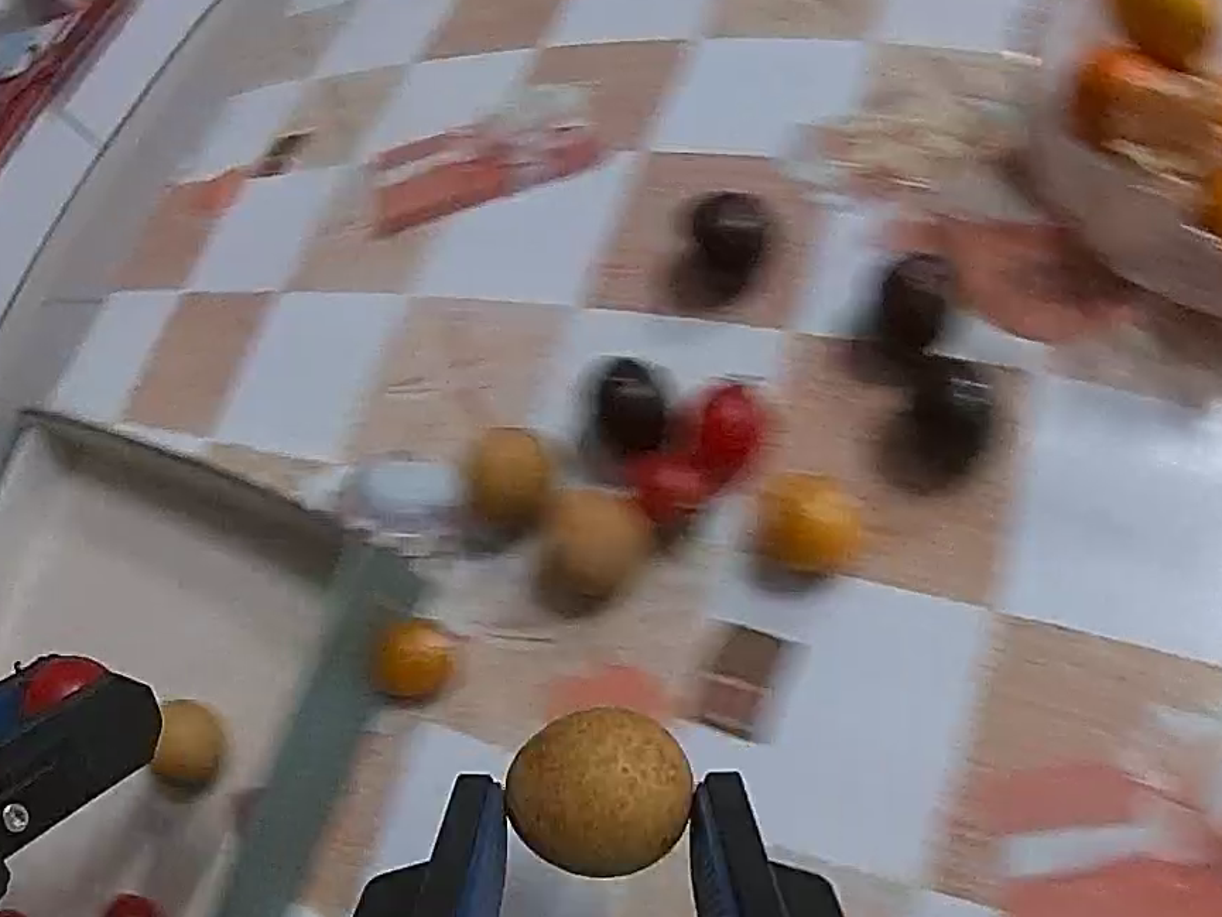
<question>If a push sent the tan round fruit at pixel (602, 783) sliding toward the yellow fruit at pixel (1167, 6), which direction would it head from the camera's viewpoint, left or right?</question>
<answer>right</answer>
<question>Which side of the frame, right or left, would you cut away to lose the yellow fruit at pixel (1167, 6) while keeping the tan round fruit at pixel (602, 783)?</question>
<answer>right</answer>
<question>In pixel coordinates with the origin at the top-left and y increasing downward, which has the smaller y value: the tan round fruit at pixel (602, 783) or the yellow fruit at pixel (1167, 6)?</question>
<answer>the yellow fruit</answer>
